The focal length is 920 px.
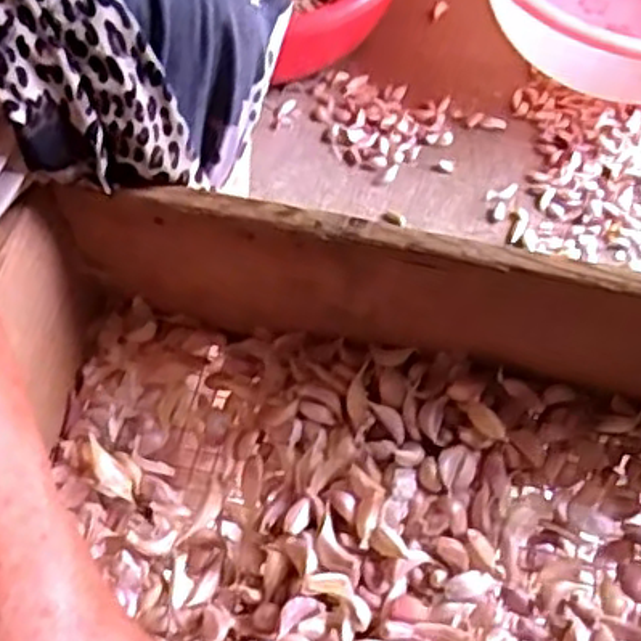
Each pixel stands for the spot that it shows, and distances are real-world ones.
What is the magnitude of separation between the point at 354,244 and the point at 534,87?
64.0 centimetres

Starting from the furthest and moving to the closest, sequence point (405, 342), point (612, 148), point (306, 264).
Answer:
point (612, 148)
point (405, 342)
point (306, 264)

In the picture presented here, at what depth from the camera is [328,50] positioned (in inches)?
35.49

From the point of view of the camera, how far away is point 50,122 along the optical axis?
1.099 ft

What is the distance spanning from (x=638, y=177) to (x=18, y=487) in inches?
28.47

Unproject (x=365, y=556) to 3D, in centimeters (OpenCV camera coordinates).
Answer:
(1.9, 9.9, 38.2)

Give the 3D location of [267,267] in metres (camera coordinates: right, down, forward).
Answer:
(-0.022, -0.022, 0.387)

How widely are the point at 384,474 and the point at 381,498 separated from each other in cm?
1.1

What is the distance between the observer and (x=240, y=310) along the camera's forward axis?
42.8 centimetres

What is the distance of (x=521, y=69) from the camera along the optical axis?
934 millimetres

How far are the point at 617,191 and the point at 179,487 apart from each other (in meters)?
0.592

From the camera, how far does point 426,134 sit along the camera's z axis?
92.2cm

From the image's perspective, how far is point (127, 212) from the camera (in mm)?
377

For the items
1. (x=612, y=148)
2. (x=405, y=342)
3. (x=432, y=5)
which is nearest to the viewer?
(x=405, y=342)

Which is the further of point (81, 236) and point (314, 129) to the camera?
point (314, 129)

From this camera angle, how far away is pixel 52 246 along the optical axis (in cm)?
39.2

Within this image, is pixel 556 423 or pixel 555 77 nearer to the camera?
pixel 556 423

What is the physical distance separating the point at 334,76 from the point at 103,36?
0.648m

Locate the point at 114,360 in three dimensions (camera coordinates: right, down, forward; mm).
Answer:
(-97, 19, 439)

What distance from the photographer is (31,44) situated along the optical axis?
32.2 centimetres

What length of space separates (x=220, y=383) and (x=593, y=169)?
1.806 feet

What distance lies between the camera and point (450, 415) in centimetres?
41.1
